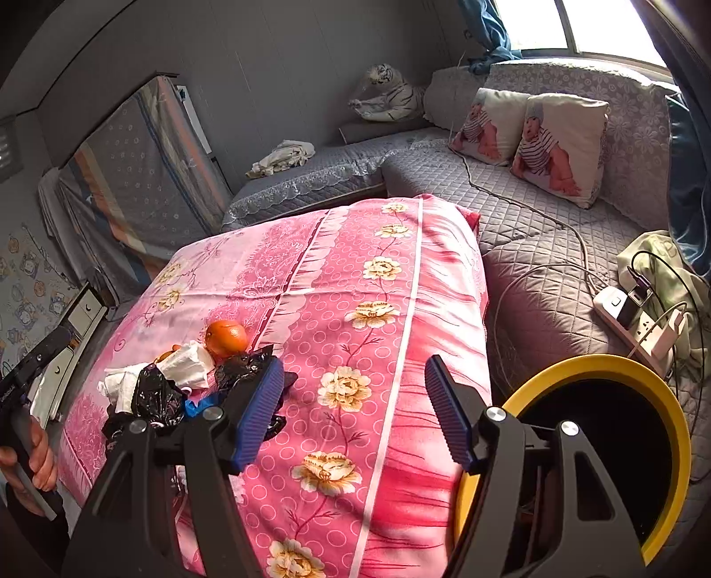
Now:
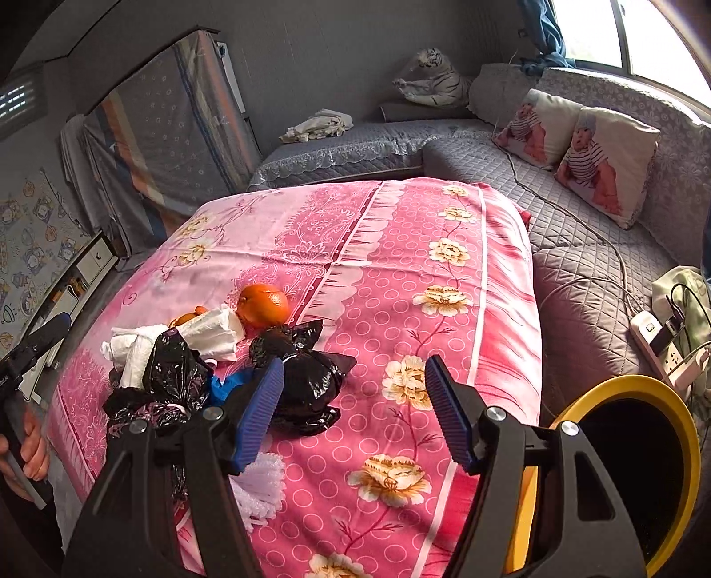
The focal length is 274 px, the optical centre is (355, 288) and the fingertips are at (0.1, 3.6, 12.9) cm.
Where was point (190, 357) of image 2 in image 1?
[166, 385]
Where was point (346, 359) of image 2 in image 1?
[290, 375]
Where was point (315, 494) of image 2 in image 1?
[268, 488]
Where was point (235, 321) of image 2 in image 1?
[204, 354]
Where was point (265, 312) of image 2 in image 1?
[226, 344]
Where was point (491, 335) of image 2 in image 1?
[418, 339]
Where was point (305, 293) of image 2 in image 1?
[260, 323]
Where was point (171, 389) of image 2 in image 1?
[152, 410]
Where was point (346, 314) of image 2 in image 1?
[291, 337]
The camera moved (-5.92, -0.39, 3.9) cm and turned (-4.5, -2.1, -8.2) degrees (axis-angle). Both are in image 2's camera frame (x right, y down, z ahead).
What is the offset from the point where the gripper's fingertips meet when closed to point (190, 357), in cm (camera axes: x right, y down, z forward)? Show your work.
Same point in image 1: (166, 385)
Lens distortion: too large to triangulate
Estimated depth ~ 19.8 cm
Right of the camera ~ -14.1 cm
Down from the camera ~ 5.8 cm
Offset = (right, down, depth) - fingertips = (-14.1, 5.8, 19.8) - (0.1, 3.6, 12.9) = (-14.2, 2.2, 6.9) cm
Between the fingers? no
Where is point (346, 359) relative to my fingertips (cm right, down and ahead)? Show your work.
Same point in image 1: (290, 375)
Lens distortion: too large to triangulate
Estimated depth ~ 22.5 cm
Right of the camera ~ -0.7 cm
Down from the camera ~ 6.0 cm
Offset = (right, down, depth) - fingertips = (-0.7, 6.0, 22.5) - (0.1, 3.6, 12.9) = (-0.8, 2.4, 9.6) cm
Between the fingers? no
